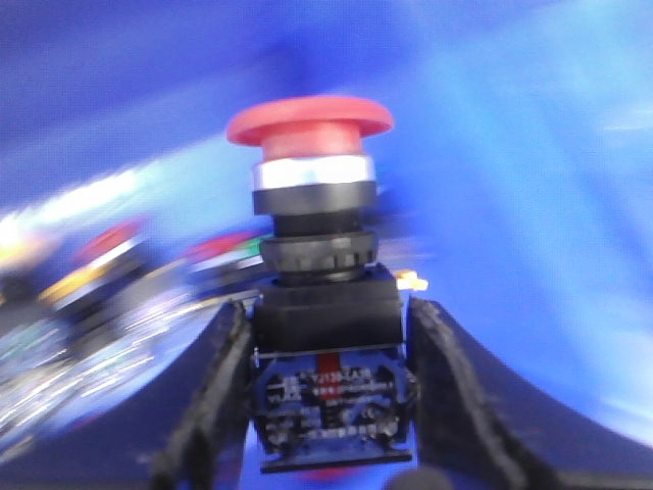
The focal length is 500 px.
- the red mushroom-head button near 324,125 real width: 1 cm.
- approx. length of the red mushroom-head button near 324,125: 4 cm.
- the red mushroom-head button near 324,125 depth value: 10 cm.
